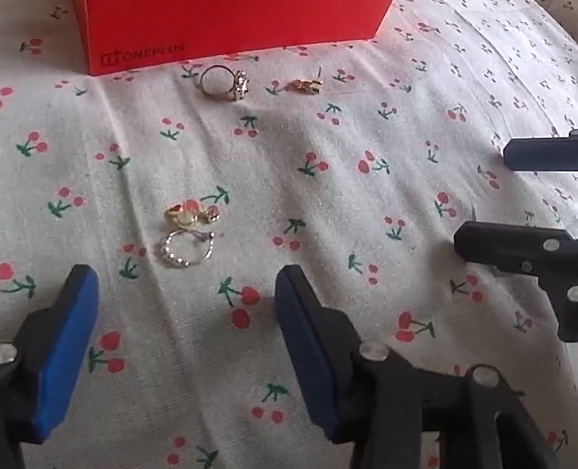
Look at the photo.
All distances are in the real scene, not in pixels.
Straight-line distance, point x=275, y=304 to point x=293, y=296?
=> 2.3 cm
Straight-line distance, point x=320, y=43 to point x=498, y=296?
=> 16.5 cm
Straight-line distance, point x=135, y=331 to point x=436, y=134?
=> 17.1 cm
